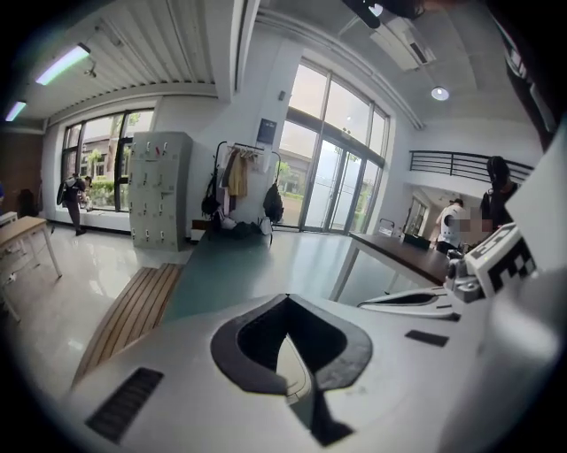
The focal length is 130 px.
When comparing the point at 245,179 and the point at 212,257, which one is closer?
the point at 212,257

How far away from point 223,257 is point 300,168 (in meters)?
2.306

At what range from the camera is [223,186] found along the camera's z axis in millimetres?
1742

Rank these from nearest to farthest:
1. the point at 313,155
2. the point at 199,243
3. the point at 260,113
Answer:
1. the point at 199,243
2. the point at 260,113
3. the point at 313,155

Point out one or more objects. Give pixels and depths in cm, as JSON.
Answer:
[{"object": "coat rack", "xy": [237, 177], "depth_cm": 182.5}]

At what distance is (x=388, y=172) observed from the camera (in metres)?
3.294

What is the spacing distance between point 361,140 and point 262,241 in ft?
12.018

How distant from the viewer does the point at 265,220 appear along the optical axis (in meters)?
2.181

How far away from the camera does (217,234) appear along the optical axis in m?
2.133

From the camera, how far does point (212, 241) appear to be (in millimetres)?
1851

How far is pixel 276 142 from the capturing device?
7.172ft

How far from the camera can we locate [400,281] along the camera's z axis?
1610 millimetres

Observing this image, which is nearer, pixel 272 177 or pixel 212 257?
pixel 212 257

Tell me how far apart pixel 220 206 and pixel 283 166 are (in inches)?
57.85

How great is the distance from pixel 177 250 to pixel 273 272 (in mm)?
1639

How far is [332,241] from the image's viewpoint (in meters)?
2.943

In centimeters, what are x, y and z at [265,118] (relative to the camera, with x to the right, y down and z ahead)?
(-35.6, -191.7, 197.1)

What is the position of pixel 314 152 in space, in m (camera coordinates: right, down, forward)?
(0.633, -1.634, 2.709)
